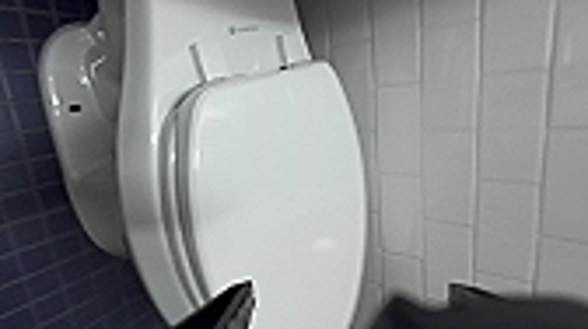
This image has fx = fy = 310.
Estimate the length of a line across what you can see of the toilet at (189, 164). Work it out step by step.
Physical span ~ 55.1 cm
Edge pixels: (61, 164), (358, 164)
Span in pixels = 358 - 61 = 297 px
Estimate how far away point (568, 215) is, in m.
0.432
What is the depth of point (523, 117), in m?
0.438
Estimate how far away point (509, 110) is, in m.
0.446
